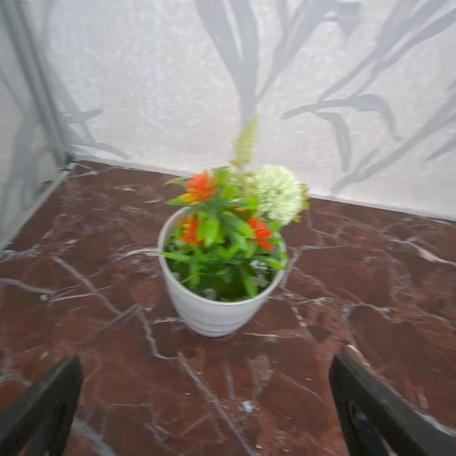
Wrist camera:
- Estimate the distance from the fingertips to the white flower pot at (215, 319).
- 152mm
